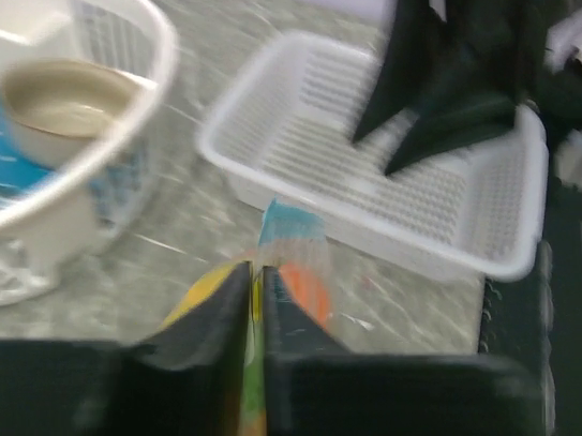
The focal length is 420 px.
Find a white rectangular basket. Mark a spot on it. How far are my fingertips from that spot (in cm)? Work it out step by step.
Where the fingertips would meet: pixel (256, 274), depth ≈ 14.9 cm
White rectangular basket: pixel (461, 215), depth ≈ 53.6 cm
Forward = object depth − fingertip depth = 53.6 − 14.9 = 38.7 cm
Right of the fingertips ≈ 24.8 cm
Down from the fingertips ≈ -2.9 cm
Total distance = √(forward² + right² + down²) = √(38.7² + 24.8² + (-2.9)²) = 46.1 cm
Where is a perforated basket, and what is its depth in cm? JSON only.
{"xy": [15, 13], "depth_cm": 53.2}
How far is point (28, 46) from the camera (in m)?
0.504
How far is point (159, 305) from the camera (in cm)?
43.8
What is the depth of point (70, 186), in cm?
33.0
